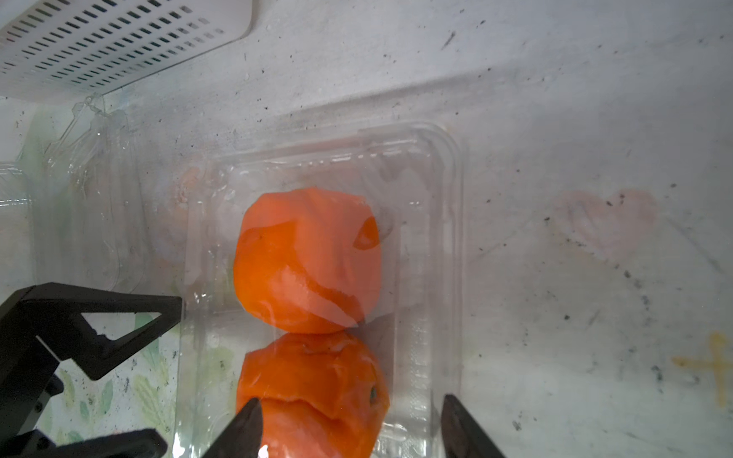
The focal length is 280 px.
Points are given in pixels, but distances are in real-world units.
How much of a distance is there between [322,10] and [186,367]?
0.28 m

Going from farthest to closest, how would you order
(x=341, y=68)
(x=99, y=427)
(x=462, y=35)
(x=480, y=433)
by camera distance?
(x=99, y=427) → (x=341, y=68) → (x=462, y=35) → (x=480, y=433)

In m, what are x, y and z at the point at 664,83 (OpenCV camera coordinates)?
(0.136, -0.062, 0.143)

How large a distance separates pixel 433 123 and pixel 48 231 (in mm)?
450

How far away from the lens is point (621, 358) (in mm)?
133

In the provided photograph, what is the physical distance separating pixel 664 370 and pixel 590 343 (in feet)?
0.09

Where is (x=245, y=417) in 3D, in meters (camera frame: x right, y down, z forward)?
(-0.036, 0.051, 0.078)

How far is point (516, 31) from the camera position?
6.58 inches

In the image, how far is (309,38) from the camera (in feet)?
0.71

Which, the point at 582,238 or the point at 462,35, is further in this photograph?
the point at 462,35

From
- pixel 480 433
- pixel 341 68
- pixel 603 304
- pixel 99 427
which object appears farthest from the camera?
pixel 99 427

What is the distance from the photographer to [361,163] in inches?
7.42

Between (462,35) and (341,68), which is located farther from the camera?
(341,68)

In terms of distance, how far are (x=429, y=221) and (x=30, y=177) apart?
1.677 feet

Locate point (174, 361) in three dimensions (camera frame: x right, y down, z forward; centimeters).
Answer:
(-16.4, 10.5, 22.5)

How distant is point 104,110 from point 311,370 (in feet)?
1.19

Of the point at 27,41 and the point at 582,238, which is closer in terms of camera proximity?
the point at 582,238

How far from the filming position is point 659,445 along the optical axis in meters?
0.12

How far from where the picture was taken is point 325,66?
20.8cm

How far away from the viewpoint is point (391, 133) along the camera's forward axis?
18.4 cm

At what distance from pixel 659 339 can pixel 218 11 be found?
0.31 meters

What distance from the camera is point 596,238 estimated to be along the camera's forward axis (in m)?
0.14

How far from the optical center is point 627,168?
143mm
